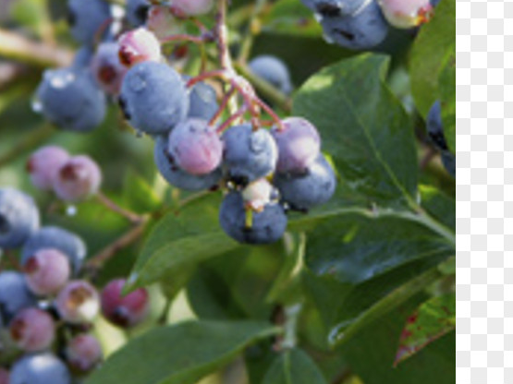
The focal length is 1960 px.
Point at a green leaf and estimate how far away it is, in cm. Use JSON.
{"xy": [151, 379], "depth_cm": 48.1}
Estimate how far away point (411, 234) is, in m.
0.441
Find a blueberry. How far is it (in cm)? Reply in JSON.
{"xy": [153, 98], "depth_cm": 38.1}
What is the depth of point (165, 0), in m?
0.406
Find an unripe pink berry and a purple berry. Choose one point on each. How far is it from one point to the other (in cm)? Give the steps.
Unripe pink berry: pixel (195, 147), depth ≈ 37.7 cm
Purple berry: pixel (296, 145), depth ≈ 38.7 cm
Offset across the image ≈ 2.0 cm
Depth offset = 38.7 - 37.7 = 1.0 cm
Straight-line distance = √(offset across the image² + depth offset²) = √(2.0² + 1.0²) = 2.2 cm
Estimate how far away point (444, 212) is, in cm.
45.2
